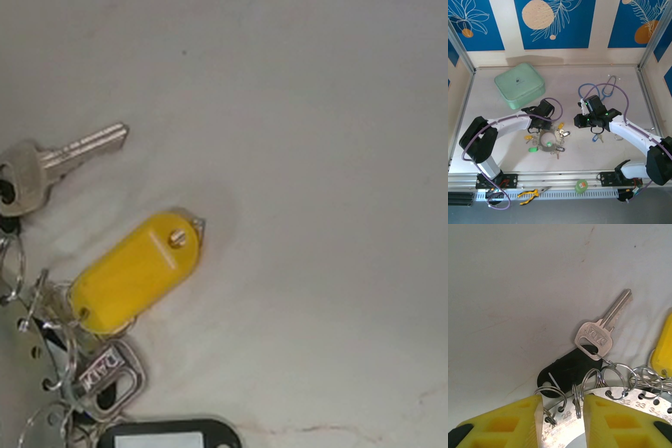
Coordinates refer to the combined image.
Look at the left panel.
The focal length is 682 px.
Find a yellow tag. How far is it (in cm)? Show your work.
Position in the image: (135, 268)
Opposite edges: (80, 321), (201, 220)
Span in pixels = sqrt((201 - 80)**2 + (321 - 220)**2) = 158 px
Real span ~ 5.1 cm
Distance = focal length * real span / span in pixels = 682 * 5.1 / 158 = 22.0 cm
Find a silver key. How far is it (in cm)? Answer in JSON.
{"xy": [49, 158], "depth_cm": 23.2}
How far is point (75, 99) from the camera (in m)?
0.23
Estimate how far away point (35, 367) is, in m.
0.23
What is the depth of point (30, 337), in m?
0.23
